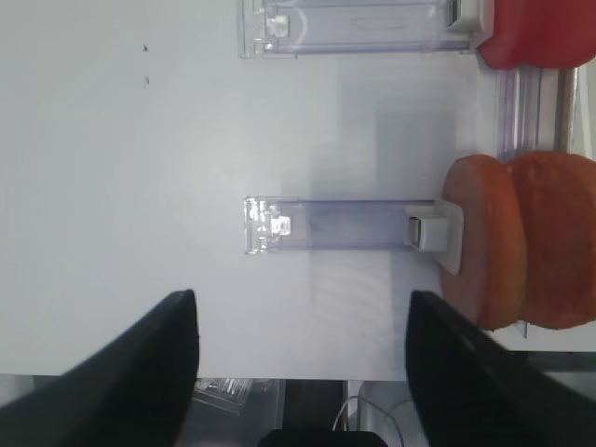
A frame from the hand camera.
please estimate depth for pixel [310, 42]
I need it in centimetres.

29.5 centimetres.

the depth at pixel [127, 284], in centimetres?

32.1 centimetres.

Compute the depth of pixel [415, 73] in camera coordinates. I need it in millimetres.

296 millimetres.

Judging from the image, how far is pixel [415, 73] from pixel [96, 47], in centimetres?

20.9 centimetres.

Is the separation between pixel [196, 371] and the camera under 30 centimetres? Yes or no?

Yes.

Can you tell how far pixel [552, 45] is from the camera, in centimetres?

23.7 centimetres.

